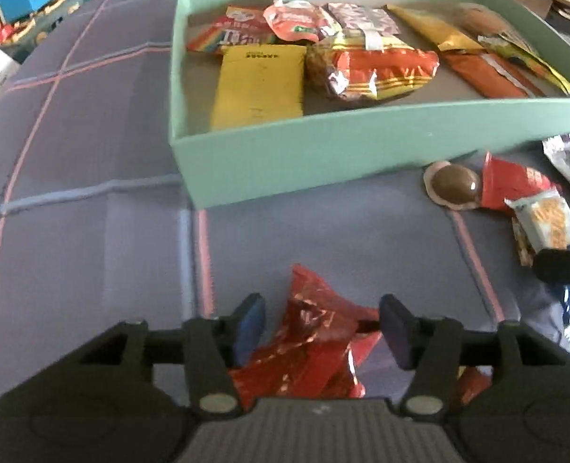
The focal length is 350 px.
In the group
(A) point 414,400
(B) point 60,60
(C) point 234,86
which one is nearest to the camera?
(A) point 414,400

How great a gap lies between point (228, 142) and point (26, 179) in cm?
18.6

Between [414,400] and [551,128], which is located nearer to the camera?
[414,400]

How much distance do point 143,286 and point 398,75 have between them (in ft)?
0.634

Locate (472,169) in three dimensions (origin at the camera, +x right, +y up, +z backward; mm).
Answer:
(129, 43, -215)

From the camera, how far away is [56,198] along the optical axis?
0.210m

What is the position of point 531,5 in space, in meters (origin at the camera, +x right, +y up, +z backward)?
(0.582, 0.548, -0.557)

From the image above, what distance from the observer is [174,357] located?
0.299 feet

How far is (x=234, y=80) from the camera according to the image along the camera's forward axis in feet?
0.733

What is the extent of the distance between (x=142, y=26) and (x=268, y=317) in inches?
13.85

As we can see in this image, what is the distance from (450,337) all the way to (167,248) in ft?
0.514

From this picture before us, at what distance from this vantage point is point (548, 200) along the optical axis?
6.76 inches

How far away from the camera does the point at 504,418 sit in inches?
1.91

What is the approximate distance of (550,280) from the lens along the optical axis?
0.455 ft

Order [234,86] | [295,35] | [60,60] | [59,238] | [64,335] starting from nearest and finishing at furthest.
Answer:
[64,335]
[59,238]
[234,86]
[295,35]
[60,60]

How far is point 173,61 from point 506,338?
0.723 feet

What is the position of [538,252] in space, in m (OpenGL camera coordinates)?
(0.143, -0.013, -0.162)

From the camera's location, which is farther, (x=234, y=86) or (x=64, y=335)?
(x=234, y=86)

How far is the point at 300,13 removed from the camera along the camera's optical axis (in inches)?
10.59

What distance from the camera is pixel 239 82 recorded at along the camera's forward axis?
223mm

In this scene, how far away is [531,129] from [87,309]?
32.1 centimetres

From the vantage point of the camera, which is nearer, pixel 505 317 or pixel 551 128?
pixel 505 317

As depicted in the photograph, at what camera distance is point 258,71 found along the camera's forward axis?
0.741 feet
